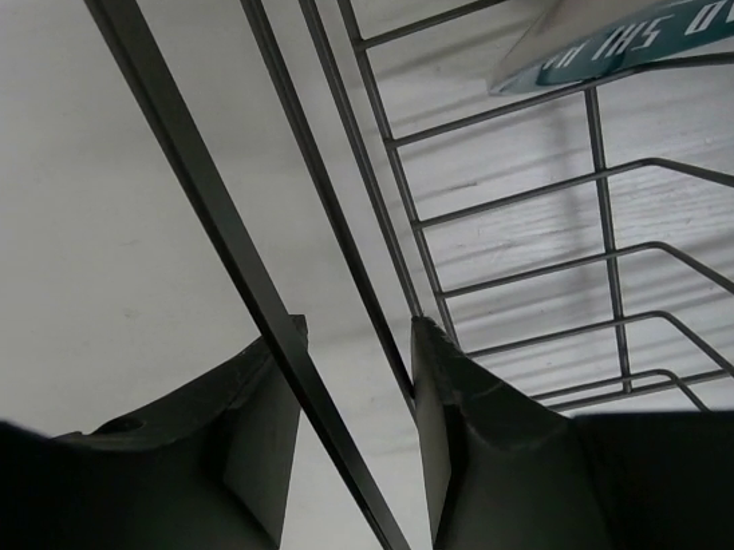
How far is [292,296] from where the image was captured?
22.4 cm

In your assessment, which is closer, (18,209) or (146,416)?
(146,416)

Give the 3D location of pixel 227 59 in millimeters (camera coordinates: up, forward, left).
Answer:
(72, 174, 47)

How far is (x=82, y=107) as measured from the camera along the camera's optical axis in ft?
0.60

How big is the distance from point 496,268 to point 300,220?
8.2cm

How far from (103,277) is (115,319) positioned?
22mm

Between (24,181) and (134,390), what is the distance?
109mm

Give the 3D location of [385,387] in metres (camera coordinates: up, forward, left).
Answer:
(-0.054, 0.251, -0.009)

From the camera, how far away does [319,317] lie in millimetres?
230

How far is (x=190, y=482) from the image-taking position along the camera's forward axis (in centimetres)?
6.1

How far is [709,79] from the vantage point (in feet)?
0.57

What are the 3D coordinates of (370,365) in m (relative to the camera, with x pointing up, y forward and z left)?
(-0.042, 0.244, -0.002)

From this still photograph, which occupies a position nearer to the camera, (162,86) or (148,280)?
(162,86)

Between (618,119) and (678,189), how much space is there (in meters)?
0.04

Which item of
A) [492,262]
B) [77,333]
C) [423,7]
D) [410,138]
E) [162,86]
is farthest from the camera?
[77,333]

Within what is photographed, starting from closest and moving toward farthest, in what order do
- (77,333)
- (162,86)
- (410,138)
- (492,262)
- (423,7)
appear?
(162,86)
(423,7)
(410,138)
(492,262)
(77,333)

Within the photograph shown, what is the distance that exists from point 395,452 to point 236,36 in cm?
20.9

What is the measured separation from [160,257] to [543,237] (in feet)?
0.51

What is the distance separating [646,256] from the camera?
0.21 m

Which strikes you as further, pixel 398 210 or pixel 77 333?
pixel 77 333

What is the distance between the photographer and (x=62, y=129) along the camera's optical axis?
0.617ft

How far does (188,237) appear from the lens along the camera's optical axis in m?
0.21

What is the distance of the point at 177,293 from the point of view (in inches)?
8.86
